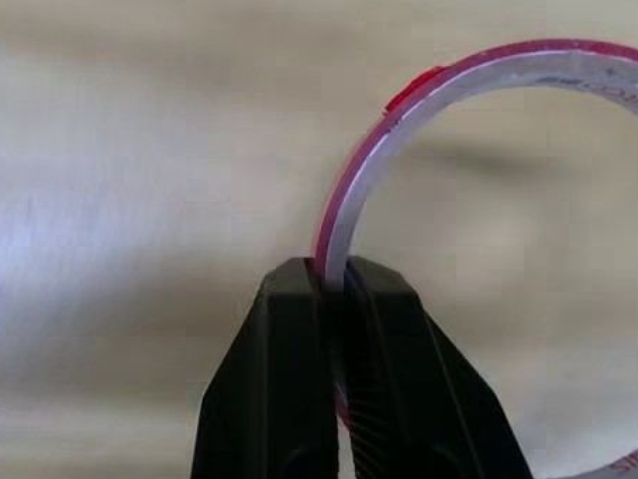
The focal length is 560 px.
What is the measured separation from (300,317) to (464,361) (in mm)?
21

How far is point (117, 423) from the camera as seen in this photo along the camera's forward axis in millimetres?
118

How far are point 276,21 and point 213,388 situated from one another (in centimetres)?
10.1

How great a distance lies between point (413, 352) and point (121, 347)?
75 mm

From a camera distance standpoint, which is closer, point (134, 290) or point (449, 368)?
point (449, 368)

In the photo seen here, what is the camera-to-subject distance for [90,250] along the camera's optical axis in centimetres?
12.0

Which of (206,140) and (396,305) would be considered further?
(206,140)

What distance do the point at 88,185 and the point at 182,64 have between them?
37 millimetres

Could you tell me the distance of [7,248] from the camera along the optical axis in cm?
11.4

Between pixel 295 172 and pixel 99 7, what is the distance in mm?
61

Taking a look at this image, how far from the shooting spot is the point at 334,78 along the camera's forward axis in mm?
140

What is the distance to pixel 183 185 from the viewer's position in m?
0.128

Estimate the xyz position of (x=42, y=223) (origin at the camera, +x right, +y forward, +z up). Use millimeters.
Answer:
(-61, 117, 4)

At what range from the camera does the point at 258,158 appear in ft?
0.438

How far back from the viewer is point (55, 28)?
12.1 centimetres

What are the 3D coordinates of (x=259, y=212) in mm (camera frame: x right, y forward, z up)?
(-14, 132, 7)

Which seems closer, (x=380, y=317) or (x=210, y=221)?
(x=380, y=317)

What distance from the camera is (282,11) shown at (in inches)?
5.48

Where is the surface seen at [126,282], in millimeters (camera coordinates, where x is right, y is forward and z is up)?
(-43, 122, -10)

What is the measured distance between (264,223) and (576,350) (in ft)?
0.282

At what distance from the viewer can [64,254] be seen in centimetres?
11.8
